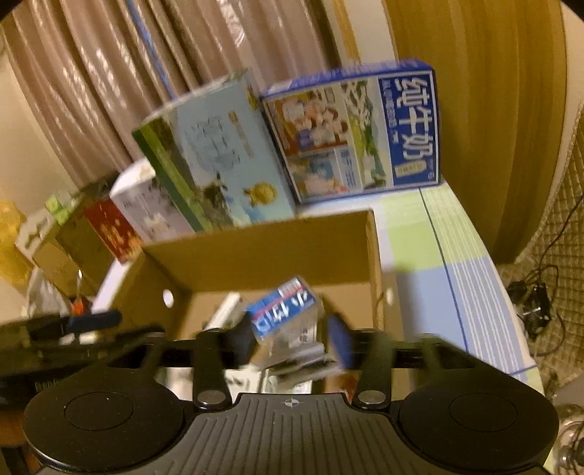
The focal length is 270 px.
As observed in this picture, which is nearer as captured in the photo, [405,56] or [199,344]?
[199,344]

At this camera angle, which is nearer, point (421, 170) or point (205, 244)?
point (205, 244)

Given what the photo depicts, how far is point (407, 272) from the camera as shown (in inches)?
13.85

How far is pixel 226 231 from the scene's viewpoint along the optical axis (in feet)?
1.04

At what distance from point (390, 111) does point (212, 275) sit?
1.200 feet

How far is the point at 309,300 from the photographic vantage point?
29.7 cm

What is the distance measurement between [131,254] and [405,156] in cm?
61.4

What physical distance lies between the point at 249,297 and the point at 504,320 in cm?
35.8

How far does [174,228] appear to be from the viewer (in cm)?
51.0

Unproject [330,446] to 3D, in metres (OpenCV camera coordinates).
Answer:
(0.007, 0.037, 0.043)

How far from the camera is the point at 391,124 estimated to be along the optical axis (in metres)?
0.38

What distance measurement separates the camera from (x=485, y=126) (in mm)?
433

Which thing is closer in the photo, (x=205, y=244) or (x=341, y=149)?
(x=205, y=244)

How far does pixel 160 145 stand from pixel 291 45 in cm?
98.2

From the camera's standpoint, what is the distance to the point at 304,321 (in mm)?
299

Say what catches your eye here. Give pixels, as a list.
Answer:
- clear printed packet [295,356]

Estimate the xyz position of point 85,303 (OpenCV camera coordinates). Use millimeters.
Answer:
(-892, 217, 927)

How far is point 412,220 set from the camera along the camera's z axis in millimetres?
408
